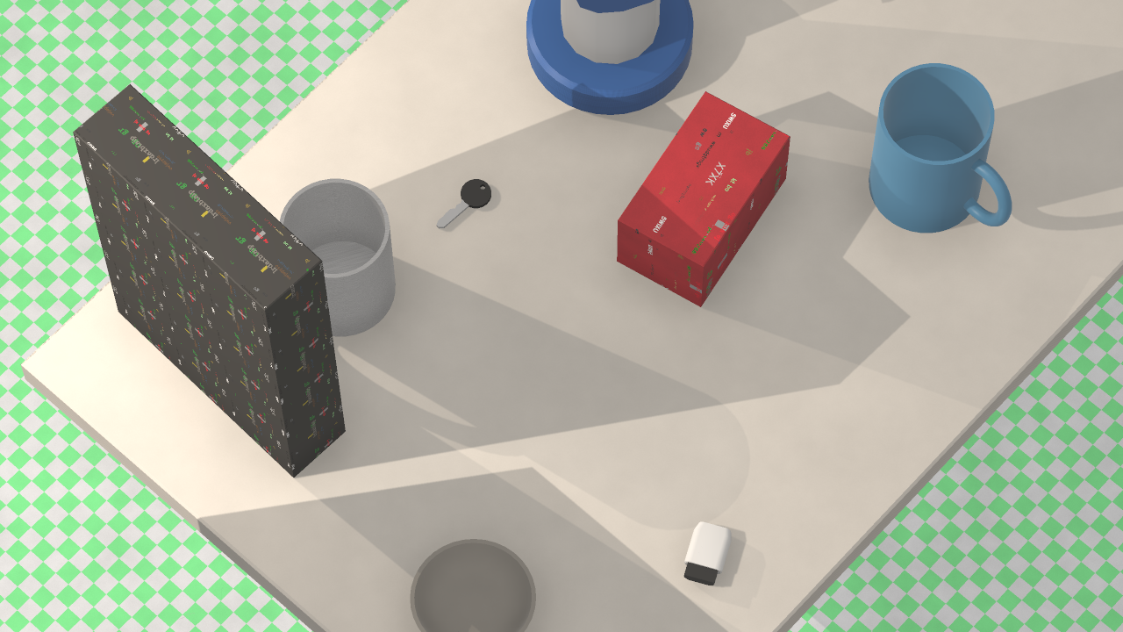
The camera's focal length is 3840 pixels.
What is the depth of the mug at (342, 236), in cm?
290.5
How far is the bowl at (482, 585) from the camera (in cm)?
267.5
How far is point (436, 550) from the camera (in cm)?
268.6
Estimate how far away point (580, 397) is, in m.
2.760
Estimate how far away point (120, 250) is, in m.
2.660
